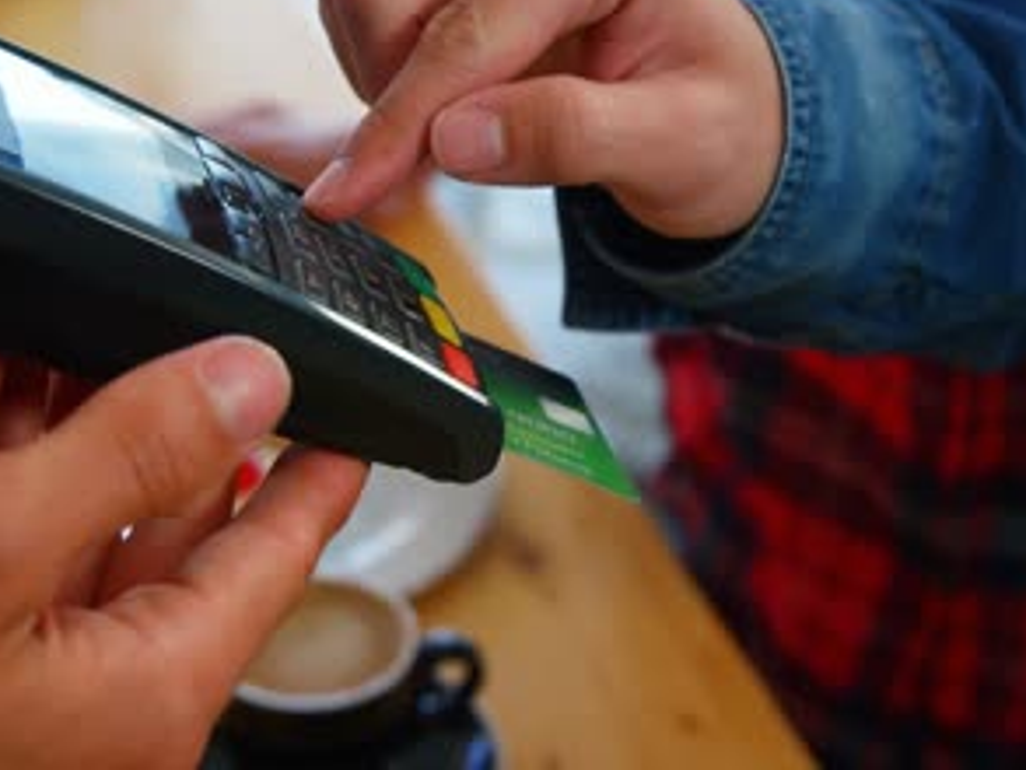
How far from the card reader keypad seen at column 337, row 267 is the green credit card seen at column 548, row 418, in inches?
2.4 in.

Checking: how far is the card reader keypad seen at column 337, row 267 from my camera right now, in inches?
22.6 in.

What distance is point column 141, row 281 from the camera at, in inches?
20.6 in.

How far is point column 982, row 596 away from point column 593, row 54, in inches?
11.3 in.

